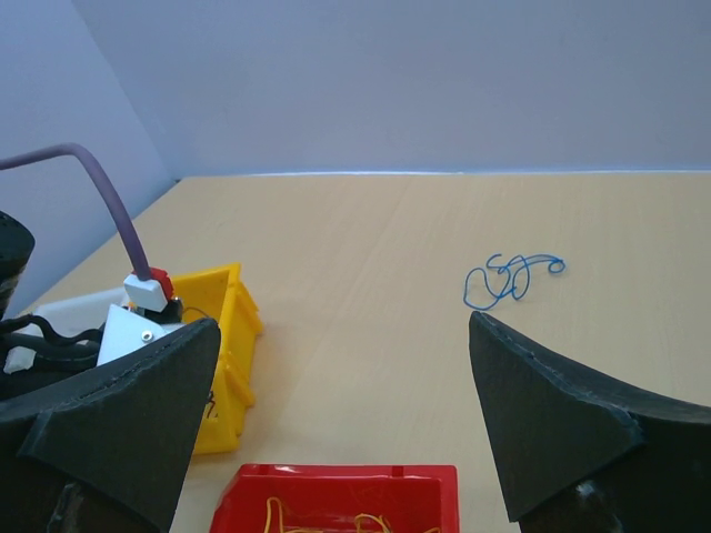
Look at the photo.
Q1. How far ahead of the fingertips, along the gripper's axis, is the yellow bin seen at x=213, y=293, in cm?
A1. around 20.9 cm

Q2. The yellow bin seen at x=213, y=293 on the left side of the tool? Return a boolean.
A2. true

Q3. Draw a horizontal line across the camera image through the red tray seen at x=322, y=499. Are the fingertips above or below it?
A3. above

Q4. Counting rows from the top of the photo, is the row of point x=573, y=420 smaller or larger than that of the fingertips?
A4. larger

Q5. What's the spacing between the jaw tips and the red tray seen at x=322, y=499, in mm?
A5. around 193 mm

